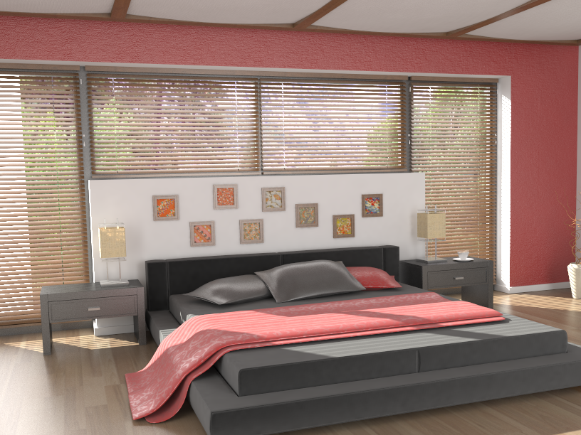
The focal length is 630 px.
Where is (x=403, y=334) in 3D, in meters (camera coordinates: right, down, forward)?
(0.61, 0.64, 3.42)

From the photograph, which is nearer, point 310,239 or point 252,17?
point 252,17

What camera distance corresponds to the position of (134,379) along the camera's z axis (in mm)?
3659

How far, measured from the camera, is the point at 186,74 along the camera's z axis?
5280 millimetres

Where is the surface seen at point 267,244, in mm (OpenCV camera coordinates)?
(-193, 223, 5262)

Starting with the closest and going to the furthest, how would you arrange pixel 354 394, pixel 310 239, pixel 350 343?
pixel 354 394
pixel 350 343
pixel 310 239

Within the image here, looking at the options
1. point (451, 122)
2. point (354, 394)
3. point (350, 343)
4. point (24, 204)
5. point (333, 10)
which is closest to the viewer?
point (354, 394)

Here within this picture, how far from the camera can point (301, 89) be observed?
5576 millimetres

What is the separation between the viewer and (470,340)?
327 cm

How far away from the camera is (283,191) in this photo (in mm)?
5272

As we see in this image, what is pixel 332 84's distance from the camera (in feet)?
18.7

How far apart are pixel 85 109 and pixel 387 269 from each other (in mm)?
2825

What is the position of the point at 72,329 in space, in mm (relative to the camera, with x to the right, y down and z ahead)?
(-1762, 908, 5060)

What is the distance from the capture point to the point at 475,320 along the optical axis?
363cm

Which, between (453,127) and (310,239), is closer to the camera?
(310,239)

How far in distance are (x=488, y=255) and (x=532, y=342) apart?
121 inches

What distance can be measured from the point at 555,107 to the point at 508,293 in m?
1.89

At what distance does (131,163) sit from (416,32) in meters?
2.62

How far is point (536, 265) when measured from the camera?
6.31m

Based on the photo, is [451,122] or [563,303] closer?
[563,303]

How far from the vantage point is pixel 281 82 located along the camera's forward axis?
559 cm

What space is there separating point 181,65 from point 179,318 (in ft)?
6.72

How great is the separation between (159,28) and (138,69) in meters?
0.37
